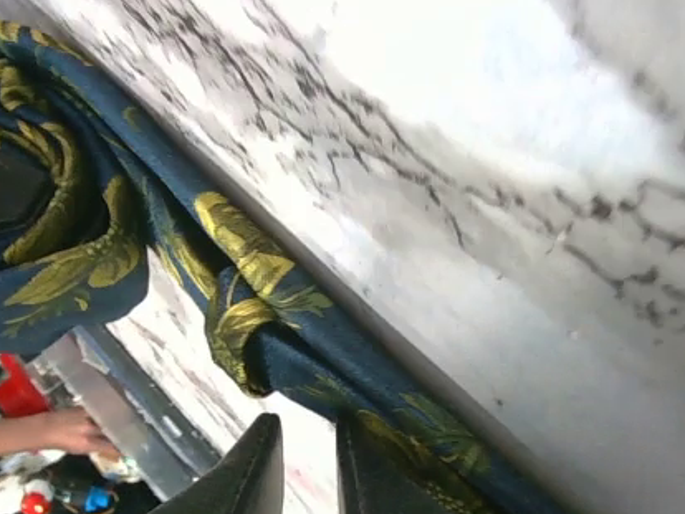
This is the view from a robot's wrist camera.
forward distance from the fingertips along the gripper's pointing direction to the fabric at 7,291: 1.2 centimeters
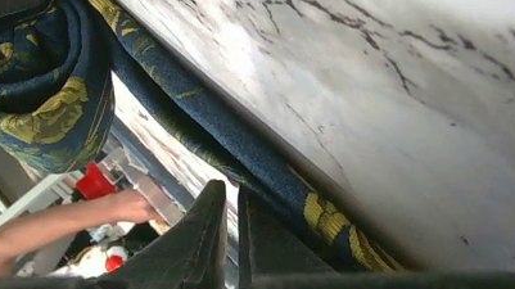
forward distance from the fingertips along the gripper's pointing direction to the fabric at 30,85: 1.0 centimeters
